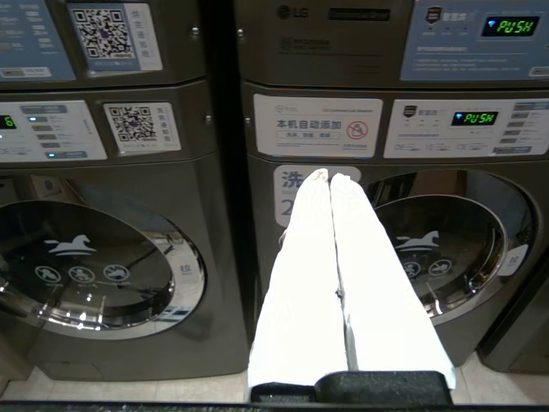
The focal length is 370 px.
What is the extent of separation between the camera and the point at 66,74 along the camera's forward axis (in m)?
0.527

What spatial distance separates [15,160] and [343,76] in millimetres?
529

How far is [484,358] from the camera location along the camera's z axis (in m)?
1.180

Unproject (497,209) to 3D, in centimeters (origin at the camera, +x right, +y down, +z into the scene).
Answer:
(43.6, 0.6, 70.9)

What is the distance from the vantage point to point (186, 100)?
572 mm

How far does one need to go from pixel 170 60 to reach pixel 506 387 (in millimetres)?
1334

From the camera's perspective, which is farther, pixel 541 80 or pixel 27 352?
pixel 27 352

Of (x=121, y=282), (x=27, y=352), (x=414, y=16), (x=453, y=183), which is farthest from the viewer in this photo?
(x=27, y=352)

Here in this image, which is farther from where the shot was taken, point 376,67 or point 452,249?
point 452,249

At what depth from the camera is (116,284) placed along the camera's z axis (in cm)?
87.3

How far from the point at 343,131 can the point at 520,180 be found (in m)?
0.348

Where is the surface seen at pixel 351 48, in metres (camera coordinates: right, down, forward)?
(0.103, -0.208, 0.494)

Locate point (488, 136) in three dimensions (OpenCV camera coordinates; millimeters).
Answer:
(341, -111, 583)

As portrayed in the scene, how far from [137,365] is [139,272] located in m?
0.440

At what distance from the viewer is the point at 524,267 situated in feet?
2.751

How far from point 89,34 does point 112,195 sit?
0.283m

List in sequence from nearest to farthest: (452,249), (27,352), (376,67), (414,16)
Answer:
(414,16), (376,67), (452,249), (27,352)

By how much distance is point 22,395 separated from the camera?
1175mm

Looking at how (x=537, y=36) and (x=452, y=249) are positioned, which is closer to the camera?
(x=537, y=36)

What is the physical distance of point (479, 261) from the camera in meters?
0.827

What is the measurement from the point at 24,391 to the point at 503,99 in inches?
58.53

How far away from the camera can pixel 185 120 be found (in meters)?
0.593

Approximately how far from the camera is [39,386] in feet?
3.970
